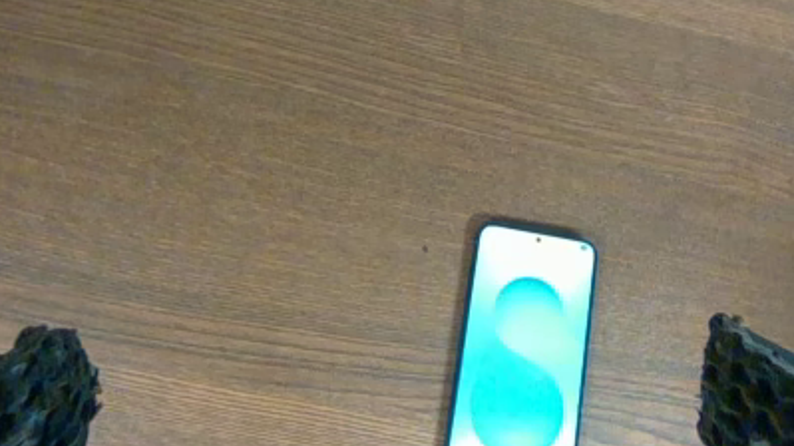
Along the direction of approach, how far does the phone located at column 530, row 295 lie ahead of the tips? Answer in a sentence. Only counting the approach direction, the phone is forward of the fingertip plane by 234 mm.
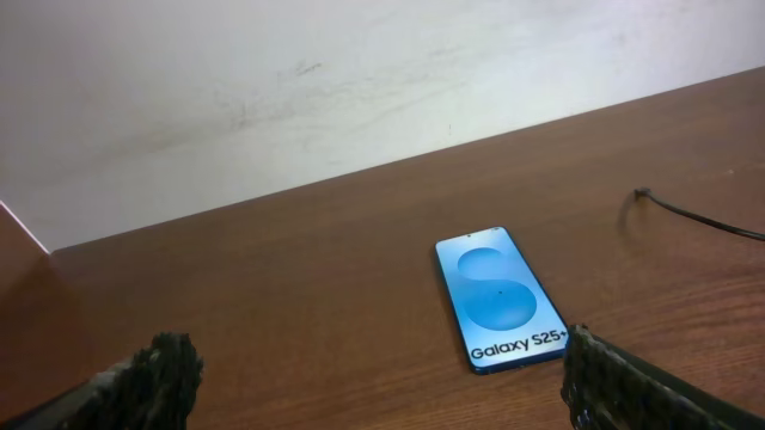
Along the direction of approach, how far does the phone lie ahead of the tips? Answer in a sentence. Only counting the approach direction, the phone is forward of the fingertip plane by 156 mm.
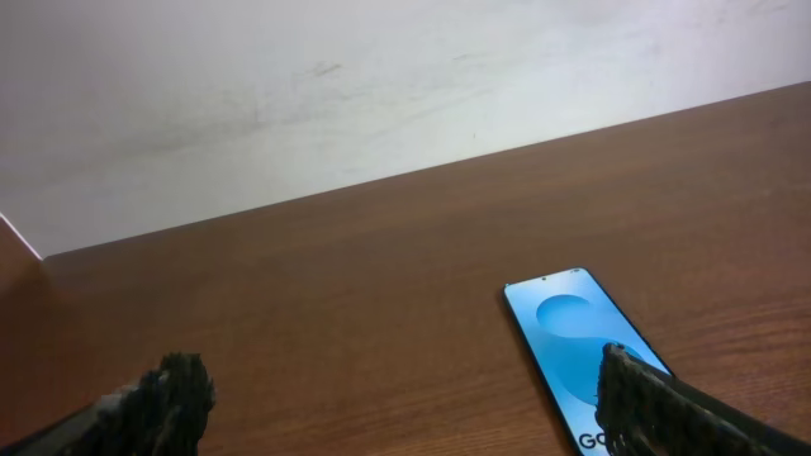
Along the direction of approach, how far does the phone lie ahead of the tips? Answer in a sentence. Only counting the approach direction, the phone is forward of the fingertip plane by 176 mm.
